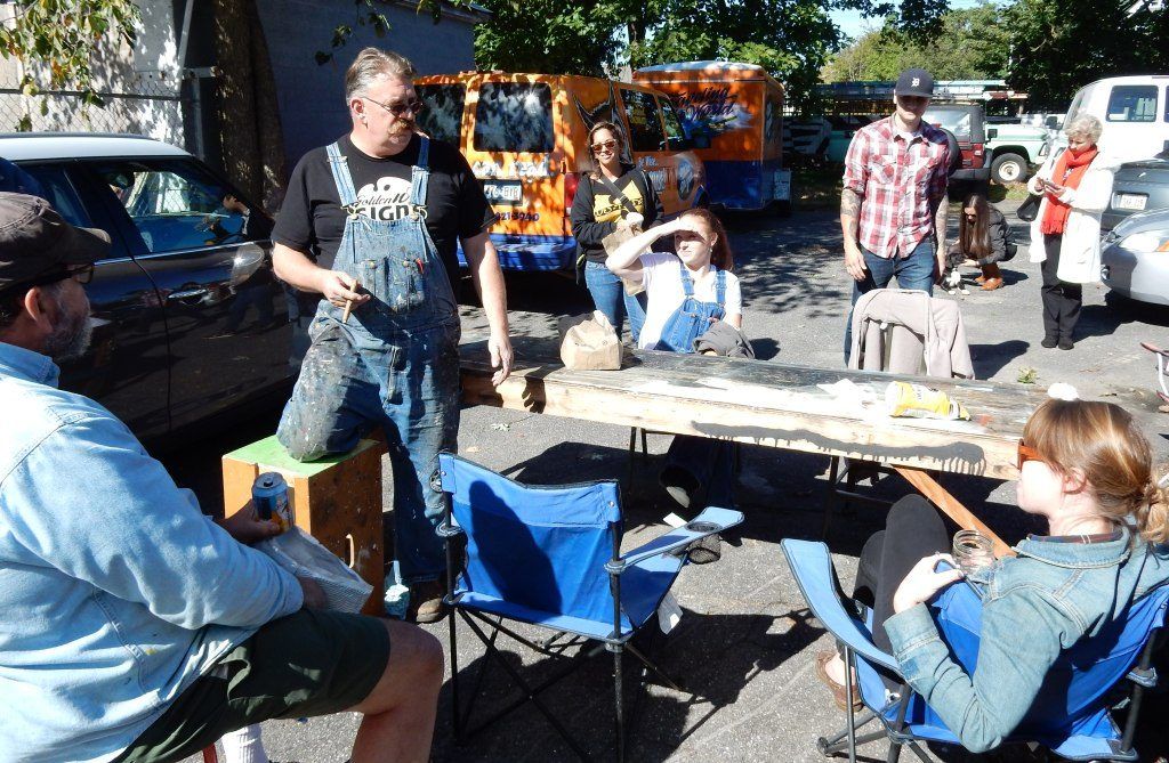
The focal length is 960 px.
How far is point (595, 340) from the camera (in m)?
3.869
